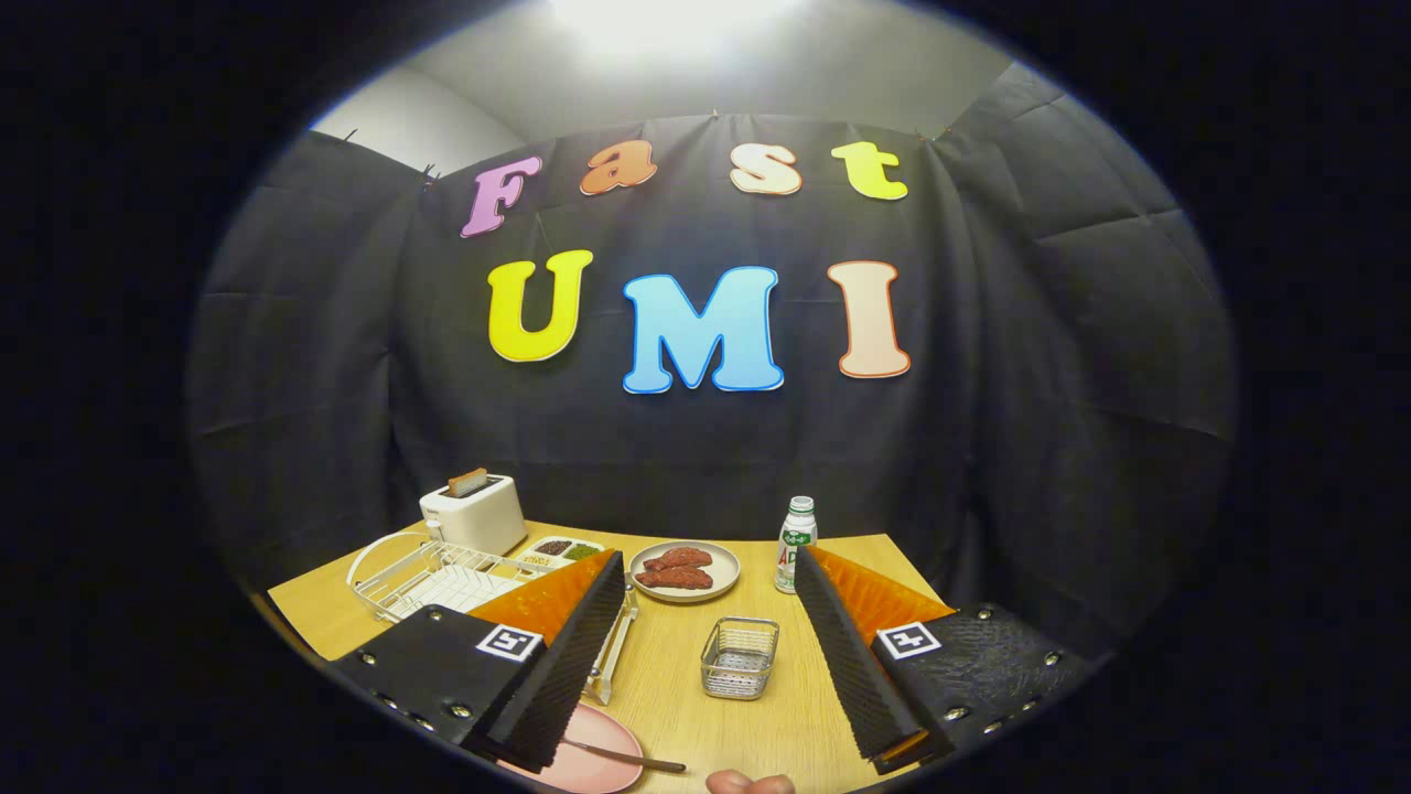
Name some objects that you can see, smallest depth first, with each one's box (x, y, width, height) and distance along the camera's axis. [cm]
- metal wire basket: [701, 616, 78, 84]; 34.2 cm
- white green bottle: [774, 496, 44, 98]; 50.4 cm
- red meat: [635, 566, 78, 24]; 56.1 cm
- white toaster: [420, 474, 107, 82]; 57.0 cm
- white plate: [628, 540, 113, 63]; 60.6 cm
- red meat: [644, 547, 69, 24]; 63.0 cm
- colorful letter sign: [831, 141, 76, 59]; 68.8 cm
- colorful letter sign: [827, 261, 84, 117]; 71.8 cm
- colorful letter sign: [730, 143, 73, 52]; 72.3 cm
- colorful letter sign: [623, 267, 161, 127]; 74.5 cm
- colorful letter sign: [580, 140, 77, 55]; 74.7 cm
- colorful letter sign: [461, 157, 81, 81]; 75.6 cm
- colorful letter sign: [487, 250, 106, 112]; 78.9 cm

